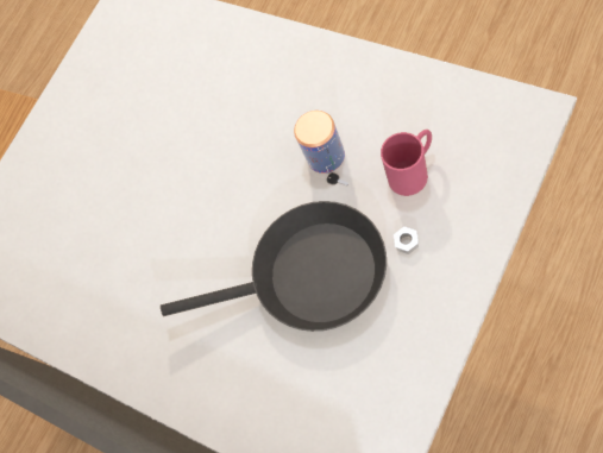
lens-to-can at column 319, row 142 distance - 1.27 metres.
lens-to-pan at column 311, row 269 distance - 1.30 metres.
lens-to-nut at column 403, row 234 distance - 1.27 metres.
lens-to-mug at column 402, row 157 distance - 1.33 metres.
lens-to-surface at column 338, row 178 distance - 1.36 metres.
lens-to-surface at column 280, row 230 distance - 1.32 metres.
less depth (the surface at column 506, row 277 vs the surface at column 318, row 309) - The surface at column 318, row 309.
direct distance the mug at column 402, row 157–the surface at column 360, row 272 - 0.23 metres.
